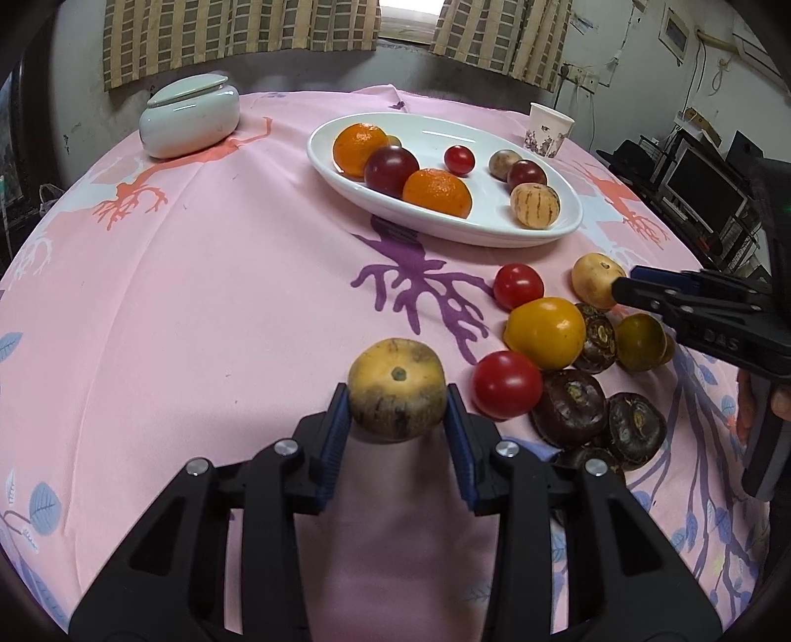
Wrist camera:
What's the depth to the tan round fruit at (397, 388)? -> 10.3 cm
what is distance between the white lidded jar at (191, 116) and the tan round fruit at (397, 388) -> 35.2 cm
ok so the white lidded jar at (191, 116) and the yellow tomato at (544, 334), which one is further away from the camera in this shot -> The white lidded jar
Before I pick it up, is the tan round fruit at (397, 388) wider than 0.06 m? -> No
